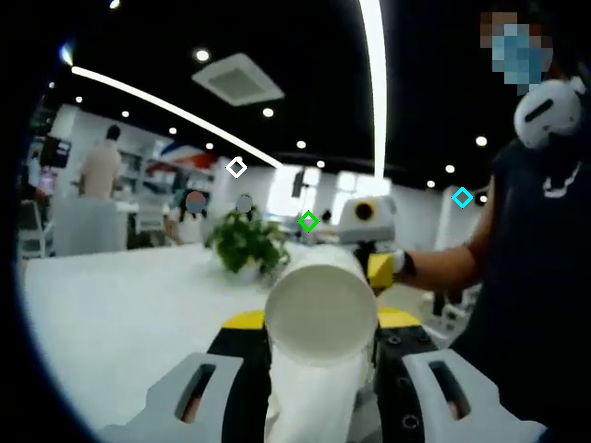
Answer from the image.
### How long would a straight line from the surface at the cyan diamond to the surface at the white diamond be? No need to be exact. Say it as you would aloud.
seven hundred twenty-two centimetres

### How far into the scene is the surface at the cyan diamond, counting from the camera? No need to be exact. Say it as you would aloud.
four hundred twenty centimetres

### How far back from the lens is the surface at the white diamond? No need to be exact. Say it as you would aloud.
six hundred thirty-seven centimetres

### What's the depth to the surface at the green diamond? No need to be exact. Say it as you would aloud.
five hundred eighty-four centimetres

